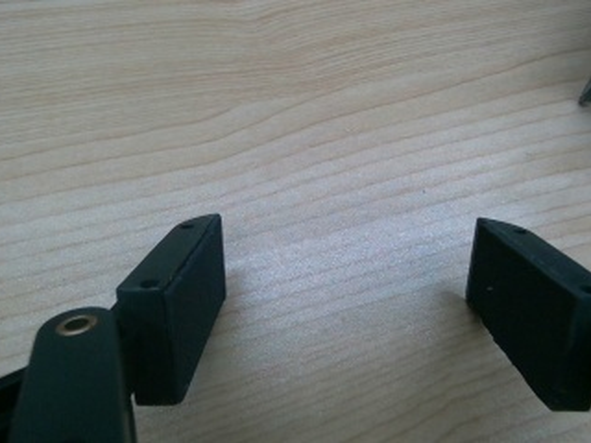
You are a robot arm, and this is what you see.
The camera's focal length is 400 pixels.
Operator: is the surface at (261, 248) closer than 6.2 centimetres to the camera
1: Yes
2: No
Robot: 2
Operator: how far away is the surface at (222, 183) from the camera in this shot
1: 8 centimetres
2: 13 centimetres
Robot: 2
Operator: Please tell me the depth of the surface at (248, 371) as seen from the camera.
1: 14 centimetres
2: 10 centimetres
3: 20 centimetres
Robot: 2
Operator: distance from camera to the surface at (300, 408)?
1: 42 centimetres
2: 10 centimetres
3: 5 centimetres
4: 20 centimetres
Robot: 2
